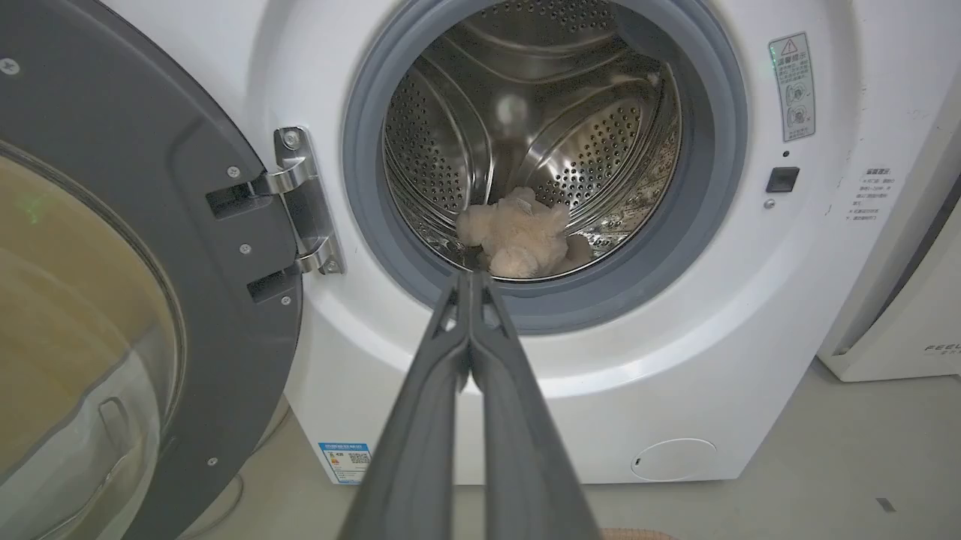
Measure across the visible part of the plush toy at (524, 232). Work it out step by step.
Physical size ≈ 16.4 cm
Edges: (457, 232), (563, 232)
Size in pixels = 563 − 457 = 106 px
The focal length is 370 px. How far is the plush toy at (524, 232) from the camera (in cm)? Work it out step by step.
Depth = focal length × physical size ÷ size in pixels = 370 × 16.4 ÷ 106 = 57.2 cm
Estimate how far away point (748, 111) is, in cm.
28.7
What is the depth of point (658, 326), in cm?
40.3
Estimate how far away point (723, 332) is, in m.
0.38
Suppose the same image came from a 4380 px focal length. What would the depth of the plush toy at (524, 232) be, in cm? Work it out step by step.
Depth = focal length × physical size ÷ size in pixels = 4380 × 16.4 ÷ 106 = 677.7 cm
